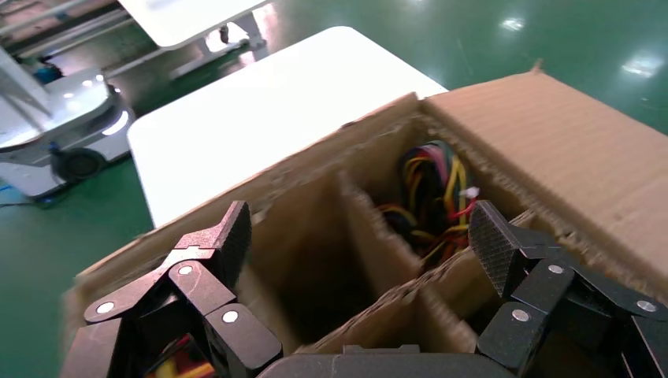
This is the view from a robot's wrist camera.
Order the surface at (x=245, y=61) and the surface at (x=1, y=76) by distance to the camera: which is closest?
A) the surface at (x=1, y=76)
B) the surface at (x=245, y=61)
A) the surface at (x=1, y=76)
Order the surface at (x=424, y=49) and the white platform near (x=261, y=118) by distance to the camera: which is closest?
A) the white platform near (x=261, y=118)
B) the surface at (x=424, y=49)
A) the white platform near (x=261, y=118)
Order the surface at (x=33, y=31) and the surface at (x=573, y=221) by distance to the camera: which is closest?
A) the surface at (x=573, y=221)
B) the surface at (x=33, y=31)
A) the surface at (x=573, y=221)
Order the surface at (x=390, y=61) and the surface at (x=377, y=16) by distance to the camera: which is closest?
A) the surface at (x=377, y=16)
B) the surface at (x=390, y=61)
B) the surface at (x=390, y=61)
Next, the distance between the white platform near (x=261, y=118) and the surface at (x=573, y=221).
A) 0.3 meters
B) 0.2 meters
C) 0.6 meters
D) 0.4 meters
C) 0.6 meters
